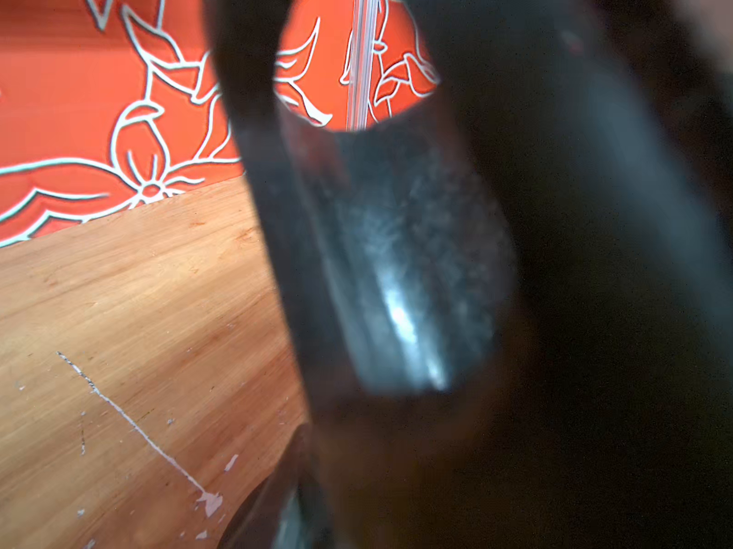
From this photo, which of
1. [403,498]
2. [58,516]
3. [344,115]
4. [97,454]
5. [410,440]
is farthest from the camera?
[344,115]

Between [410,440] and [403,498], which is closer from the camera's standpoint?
[403,498]

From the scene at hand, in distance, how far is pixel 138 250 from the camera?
0.333m

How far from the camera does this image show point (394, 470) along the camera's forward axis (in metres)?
0.075

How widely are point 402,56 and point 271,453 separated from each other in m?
0.687

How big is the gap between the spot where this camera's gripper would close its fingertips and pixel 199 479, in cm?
14.6

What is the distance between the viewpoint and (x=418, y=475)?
0.243 ft

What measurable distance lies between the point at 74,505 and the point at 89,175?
13.26 inches

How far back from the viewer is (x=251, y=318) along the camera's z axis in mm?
281

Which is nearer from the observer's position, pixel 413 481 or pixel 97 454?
pixel 413 481

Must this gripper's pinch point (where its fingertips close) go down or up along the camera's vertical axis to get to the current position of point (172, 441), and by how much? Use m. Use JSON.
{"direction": "down", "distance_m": 0.054}

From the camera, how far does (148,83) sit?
380 millimetres

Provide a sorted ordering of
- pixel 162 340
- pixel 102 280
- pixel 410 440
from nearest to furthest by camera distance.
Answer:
pixel 410 440
pixel 162 340
pixel 102 280

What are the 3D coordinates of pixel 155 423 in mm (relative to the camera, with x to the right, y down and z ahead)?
(-142, 94, 203)

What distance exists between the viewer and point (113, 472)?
180 mm

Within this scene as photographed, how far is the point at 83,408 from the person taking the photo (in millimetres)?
204

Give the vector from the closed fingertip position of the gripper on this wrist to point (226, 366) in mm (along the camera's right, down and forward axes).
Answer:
(-108, 20, 145)

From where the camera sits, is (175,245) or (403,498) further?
(175,245)

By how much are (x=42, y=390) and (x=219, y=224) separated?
0.231m

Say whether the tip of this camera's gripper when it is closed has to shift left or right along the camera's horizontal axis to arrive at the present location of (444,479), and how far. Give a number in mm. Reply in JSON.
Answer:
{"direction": "right", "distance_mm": 24}

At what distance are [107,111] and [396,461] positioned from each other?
0.466 meters

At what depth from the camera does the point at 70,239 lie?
0.334m

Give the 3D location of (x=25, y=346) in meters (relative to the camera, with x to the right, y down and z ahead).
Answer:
(-0.268, 0.053, 0.232)

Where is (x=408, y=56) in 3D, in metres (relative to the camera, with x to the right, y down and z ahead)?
(0.083, -0.414, 0.614)

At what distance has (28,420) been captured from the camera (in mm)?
195

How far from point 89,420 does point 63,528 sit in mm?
59

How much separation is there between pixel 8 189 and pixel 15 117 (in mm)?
68
